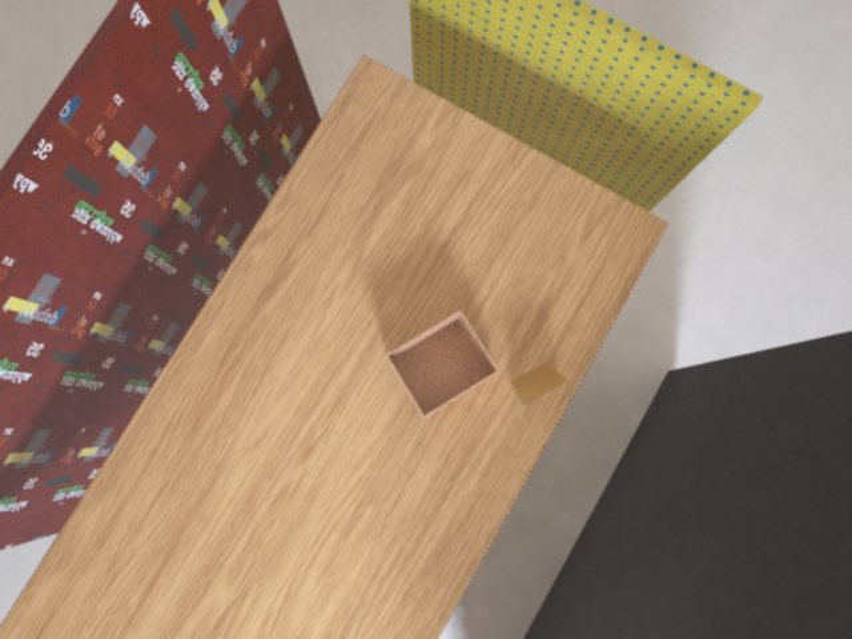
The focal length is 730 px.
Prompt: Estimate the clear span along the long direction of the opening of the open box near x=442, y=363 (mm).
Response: 116

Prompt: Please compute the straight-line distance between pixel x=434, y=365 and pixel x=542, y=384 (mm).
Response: 157

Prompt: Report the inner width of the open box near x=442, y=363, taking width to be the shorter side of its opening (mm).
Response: 95

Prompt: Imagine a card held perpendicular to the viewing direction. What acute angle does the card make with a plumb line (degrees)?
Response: 82

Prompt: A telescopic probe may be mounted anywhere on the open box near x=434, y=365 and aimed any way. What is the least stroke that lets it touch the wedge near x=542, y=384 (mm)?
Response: 23

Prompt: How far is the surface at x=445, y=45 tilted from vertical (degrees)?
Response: 0

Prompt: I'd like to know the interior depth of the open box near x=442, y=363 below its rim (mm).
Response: 55

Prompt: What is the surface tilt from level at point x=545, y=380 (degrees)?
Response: 62

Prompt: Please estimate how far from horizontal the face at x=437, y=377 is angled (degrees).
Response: 0

